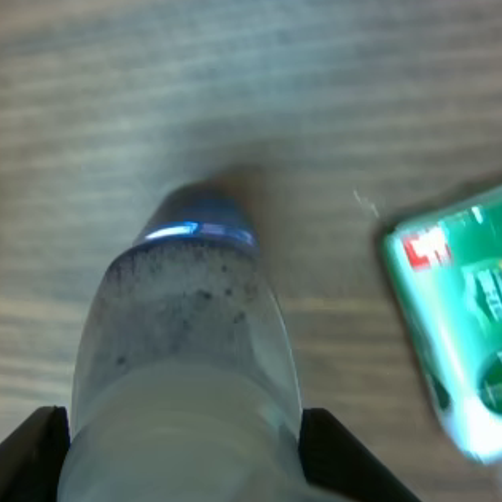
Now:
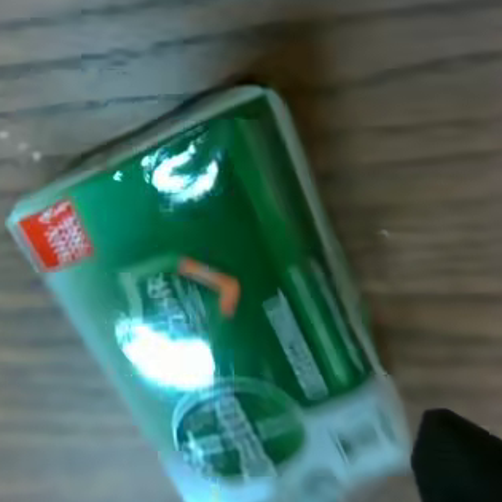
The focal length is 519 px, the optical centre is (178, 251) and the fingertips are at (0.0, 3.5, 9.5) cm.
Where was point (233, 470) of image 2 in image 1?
out of view
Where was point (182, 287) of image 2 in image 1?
[500, 279]
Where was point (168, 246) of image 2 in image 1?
[495, 254]
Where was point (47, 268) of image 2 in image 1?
[414, 268]
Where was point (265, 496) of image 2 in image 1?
out of view
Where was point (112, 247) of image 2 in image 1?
[461, 254]
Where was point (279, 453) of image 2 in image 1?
out of view
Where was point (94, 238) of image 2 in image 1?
[452, 248]
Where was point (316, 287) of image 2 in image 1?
out of view
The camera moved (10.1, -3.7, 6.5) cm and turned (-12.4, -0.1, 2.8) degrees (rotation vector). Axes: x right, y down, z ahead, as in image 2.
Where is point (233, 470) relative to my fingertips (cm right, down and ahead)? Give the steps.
Match in image 1: out of view, so can't triangulate
Estimated depth ~ 11.2 cm
Right of the camera = (x - centre x) * depth / focal length = (233 - 178) * 11.2 / 519 = 1.2 cm
Down from the camera = (y - centre y) * depth / focal length = (470 - 251) * 11.2 / 519 = 4.7 cm
From the fingertips = (right, down, depth) - fingertips = (1.2, 4.7, 11.2) - (0.0, 3.5, 9.5) = (1.2, 1.2, 1.7) cm
If I closed now, would that point be between the fingertips? no
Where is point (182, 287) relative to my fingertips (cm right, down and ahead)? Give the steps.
Match in image 1: (500, 279)
Lens distortion: small
With the camera's turn undone = (500, 279) rotated by (12.4, 0.1, -2.8) degrees = (504, 150)
Shift in x = 504 - 182 = 322 px
Pixels from centre = 504 - 178 = 326 px
Depth = (focal length * move right - pixels from centre * move ahead) / shift = (519 * 10.1 - 326 * 6.5) / 322 = (5241.9 - 2119) / 322 = 3122.9 / 322 = 9.7 cm
Right of the camera = (x - centre x) * depth / focal length = (182 - 178) * 9.7 / 519 = 0.1 cm
Down from the camera = (y - centre y) * depth / focal length = (287 - 251) * 9.7 / 519 = 0.7 cm
From the fingertips = (right, down, depth) - fingertips = (0.1, 0.7, 9.7) - (0.0, 3.5, 9.5) = (0.1, -2.8, 0.2) cm
If I closed now, would that point be between the fingertips? no
